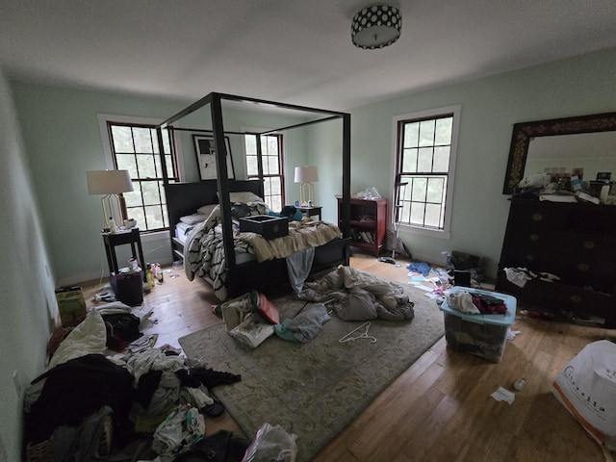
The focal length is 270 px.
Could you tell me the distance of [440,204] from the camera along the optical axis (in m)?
3.98

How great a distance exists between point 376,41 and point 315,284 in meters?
2.36

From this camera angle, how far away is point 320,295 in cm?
299

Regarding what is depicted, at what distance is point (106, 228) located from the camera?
3.27m

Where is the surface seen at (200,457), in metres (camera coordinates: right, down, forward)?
(-0.51, 1.09, 1.31)

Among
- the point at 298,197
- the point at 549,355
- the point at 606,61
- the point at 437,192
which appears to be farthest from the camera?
the point at 298,197

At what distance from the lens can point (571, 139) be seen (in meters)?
2.72

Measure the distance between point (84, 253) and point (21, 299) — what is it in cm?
229

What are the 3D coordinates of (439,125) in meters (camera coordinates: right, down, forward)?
(1.84, -1.48, 3.82)

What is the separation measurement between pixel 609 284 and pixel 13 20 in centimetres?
495

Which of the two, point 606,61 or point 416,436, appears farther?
point 606,61

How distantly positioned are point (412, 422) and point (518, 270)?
2.03 metres

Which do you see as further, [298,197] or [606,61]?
[298,197]

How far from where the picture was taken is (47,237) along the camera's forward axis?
3307mm

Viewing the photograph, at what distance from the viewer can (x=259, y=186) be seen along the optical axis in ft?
15.8

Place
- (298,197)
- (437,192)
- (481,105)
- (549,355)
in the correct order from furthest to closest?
1. (298,197)
2. (437,192)
3. (481,105)
4. (549,355)

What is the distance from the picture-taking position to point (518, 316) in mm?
2635

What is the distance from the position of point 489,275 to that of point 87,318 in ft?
14.0

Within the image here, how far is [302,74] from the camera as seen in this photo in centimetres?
304

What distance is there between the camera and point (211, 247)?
2.90m

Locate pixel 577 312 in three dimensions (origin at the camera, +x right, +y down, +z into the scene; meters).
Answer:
(2.43, 0.73, 2.46)

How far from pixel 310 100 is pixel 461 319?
3612mm
